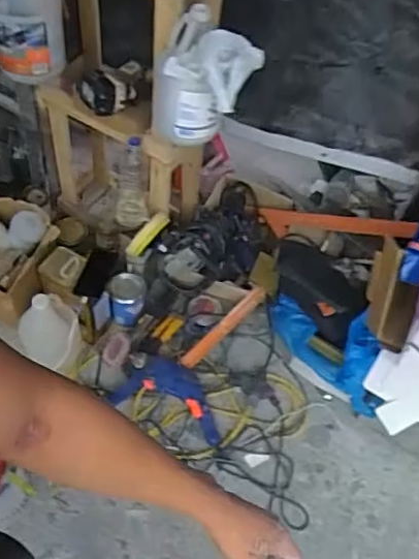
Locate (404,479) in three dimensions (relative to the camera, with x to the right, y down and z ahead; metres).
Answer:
(0.496, 0.512, 1.528)

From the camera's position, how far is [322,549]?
4.652ft

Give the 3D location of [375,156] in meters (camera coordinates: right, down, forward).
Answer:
(0.448, -0.333, 1.633)

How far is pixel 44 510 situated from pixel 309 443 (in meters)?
0.698

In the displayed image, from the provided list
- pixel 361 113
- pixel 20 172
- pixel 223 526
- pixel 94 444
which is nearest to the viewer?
pixel 94 444

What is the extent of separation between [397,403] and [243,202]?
30.76 inches

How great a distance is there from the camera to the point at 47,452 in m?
0.456

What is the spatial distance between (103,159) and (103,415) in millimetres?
1550

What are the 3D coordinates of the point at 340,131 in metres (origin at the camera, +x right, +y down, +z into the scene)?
(0.344, -0.391, 1.592)

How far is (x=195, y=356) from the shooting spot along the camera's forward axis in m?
1.648

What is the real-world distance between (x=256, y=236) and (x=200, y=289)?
0.843 ft

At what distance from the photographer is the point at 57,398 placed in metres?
0.451

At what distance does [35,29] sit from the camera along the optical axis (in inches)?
47.38

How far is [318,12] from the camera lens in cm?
134.5

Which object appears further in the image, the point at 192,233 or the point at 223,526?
the point at 192,233

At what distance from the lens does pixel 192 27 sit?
3.664 feet

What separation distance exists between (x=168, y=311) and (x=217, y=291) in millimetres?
161

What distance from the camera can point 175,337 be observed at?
1.680 m

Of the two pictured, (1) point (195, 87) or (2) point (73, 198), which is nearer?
(1) point (195, 87)

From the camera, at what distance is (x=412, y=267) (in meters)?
1.293

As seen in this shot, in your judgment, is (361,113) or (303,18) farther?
(361,113)

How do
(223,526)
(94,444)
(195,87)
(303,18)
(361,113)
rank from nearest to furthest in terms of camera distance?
(94,444), (223,526), (195,87), (303,18), (361,113)

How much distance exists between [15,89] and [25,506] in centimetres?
109.4
